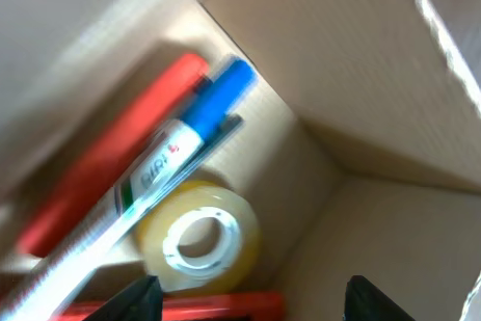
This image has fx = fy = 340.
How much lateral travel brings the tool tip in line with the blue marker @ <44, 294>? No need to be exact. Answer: Left by 7 centimeters
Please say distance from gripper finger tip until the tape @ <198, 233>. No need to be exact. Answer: About 7 centimeters
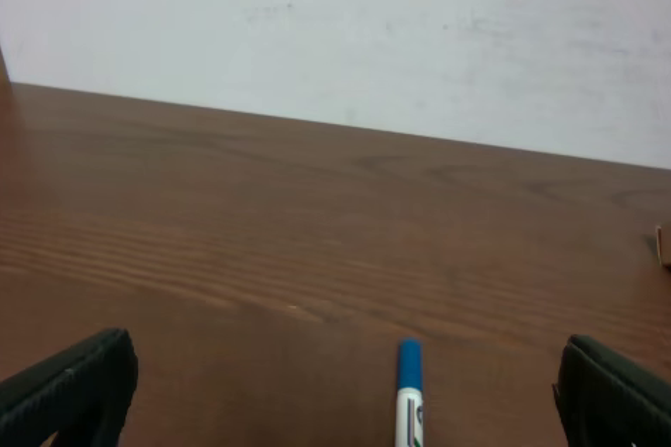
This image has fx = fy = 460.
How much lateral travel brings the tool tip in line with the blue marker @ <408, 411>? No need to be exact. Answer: Right by 4 centimeters
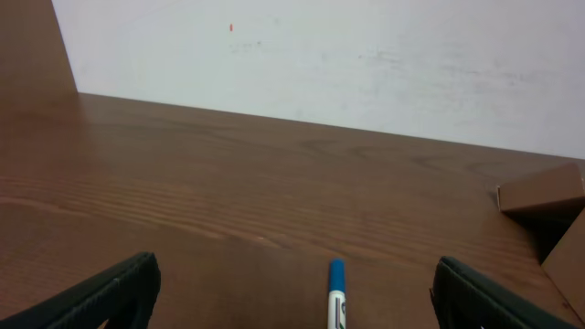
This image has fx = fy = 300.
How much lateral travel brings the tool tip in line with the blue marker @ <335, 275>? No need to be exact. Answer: Right by 4 centimeters
